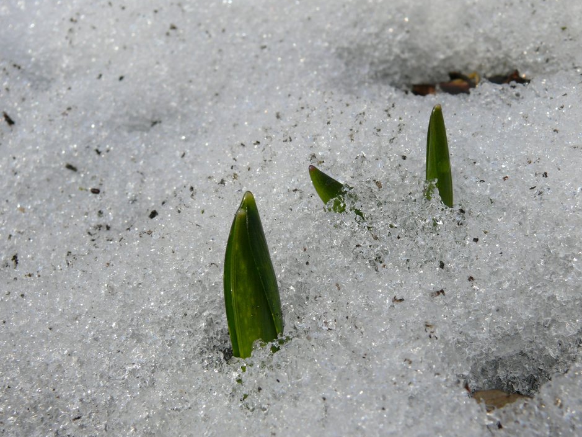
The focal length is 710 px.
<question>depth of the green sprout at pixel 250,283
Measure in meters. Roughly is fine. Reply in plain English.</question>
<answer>Somewhere near 0.20 metres.</answer>
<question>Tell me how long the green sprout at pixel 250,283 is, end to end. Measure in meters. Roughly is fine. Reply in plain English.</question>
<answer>About 0.05 metres.</answer>
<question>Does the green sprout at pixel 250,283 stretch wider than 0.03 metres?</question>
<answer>Nope.</answer>
